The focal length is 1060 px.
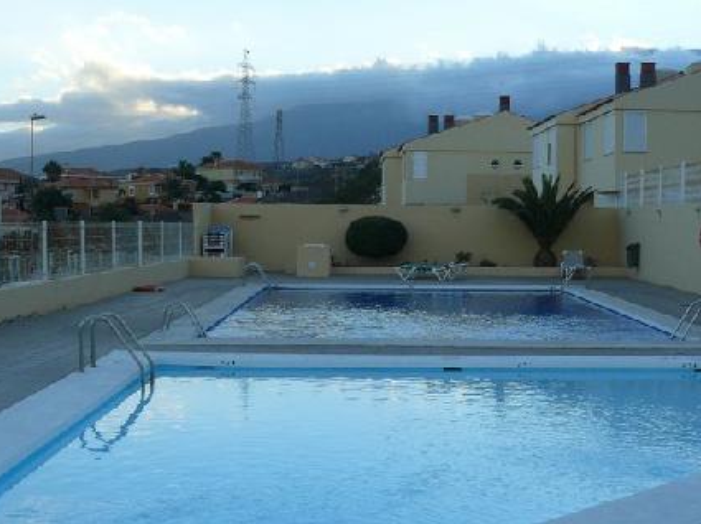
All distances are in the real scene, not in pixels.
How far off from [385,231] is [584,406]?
741 inches

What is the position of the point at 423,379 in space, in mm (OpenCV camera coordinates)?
(831, 1351, 12100)

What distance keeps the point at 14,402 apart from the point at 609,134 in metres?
24.9

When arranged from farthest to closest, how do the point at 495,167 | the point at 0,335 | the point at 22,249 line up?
the point at 495,167 → the point at 22,249 → the point at 0,335

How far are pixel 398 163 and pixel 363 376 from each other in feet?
150

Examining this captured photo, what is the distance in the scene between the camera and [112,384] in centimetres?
1064

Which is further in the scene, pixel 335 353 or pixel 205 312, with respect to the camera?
pixel 205 312

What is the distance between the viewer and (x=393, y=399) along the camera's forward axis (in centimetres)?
1103

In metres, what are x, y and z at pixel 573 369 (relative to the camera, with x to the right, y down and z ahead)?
(2.63, 1.28, 12.55)

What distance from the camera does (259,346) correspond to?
513 inches

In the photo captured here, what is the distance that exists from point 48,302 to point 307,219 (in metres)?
13.3

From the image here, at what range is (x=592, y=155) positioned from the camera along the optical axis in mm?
33300

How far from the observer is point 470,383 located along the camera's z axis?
38.9ft

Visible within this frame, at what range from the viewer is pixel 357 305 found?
70.0ft

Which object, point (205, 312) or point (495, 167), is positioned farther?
point (495, 167)

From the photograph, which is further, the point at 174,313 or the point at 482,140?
the point at 482,140

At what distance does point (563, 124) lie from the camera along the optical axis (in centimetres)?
3559

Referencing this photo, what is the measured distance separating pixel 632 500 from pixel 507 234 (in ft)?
79.6

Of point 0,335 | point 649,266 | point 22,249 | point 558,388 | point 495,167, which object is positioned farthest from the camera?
point 495,167

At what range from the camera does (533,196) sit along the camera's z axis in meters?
28.8

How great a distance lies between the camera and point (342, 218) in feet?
100

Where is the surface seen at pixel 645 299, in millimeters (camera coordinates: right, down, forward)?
(5803, 732, 20918)

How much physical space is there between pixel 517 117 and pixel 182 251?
24.8 metres
